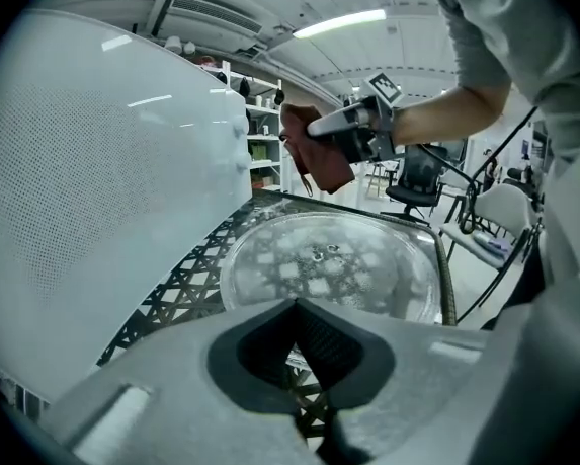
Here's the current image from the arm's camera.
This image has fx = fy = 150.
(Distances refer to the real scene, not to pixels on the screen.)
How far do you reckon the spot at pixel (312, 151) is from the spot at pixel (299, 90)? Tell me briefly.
~4.303 metres
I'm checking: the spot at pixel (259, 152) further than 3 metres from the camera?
no
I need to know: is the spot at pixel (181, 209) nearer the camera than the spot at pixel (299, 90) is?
yes
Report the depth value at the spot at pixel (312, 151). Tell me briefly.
0.209 metres from the camera.
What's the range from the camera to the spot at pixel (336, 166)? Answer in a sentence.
It's 0.218 metres away.
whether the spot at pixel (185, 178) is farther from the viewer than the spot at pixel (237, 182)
no
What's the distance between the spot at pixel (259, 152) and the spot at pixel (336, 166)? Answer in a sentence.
I get 2.458 metres.
